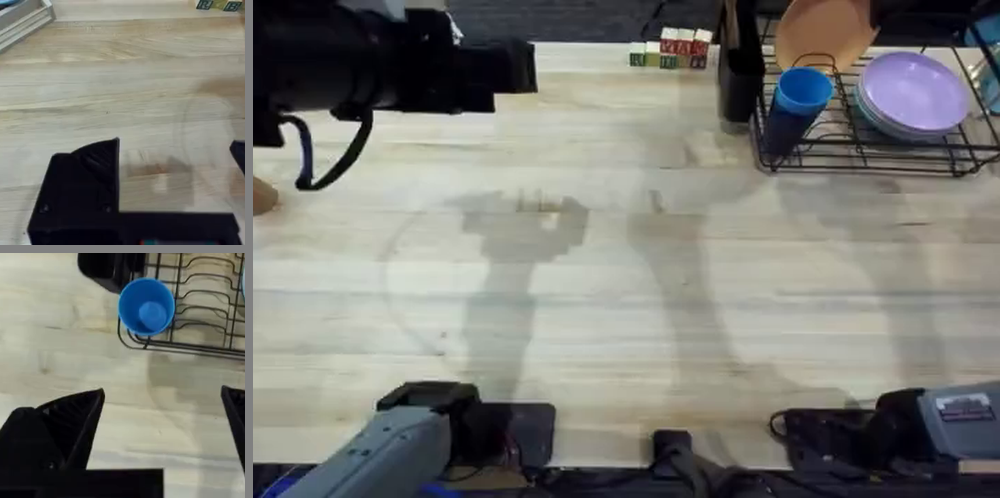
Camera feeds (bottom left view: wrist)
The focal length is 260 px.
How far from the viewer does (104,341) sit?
502mm

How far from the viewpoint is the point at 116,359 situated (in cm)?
50.1

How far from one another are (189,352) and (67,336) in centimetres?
23.3

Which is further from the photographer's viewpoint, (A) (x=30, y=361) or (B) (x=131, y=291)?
(A) (x=30, y=361)

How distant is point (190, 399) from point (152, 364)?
10.0cm

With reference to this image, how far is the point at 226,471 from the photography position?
48.7 centimetres

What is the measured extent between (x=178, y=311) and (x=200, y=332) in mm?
56

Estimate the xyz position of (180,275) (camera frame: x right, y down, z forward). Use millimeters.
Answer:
(106, -183, 464)

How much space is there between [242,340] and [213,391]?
0.112 meters

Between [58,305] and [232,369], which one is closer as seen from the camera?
[232,369]

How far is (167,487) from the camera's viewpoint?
0.509m

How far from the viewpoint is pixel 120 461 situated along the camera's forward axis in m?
0.518

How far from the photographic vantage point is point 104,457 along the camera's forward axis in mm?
523

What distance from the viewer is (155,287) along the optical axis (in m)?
0.370

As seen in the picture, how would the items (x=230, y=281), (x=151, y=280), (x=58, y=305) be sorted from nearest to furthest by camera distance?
(x=151, y=280) < (x=230, y=281) < (x=58, y=305)

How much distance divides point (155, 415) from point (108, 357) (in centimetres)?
14.2

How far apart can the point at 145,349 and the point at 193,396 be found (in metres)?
0.129

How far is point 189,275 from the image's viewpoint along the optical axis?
18.11 inches

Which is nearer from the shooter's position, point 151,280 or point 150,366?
point 151,280

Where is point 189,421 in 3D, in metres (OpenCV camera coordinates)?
(0.129, 0.089, 0.490)

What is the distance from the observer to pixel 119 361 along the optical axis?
1.643 feet

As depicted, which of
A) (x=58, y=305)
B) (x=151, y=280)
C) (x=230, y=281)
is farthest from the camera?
(x=58, y=305)

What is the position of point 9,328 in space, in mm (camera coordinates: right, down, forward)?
(-212, -90, 528)
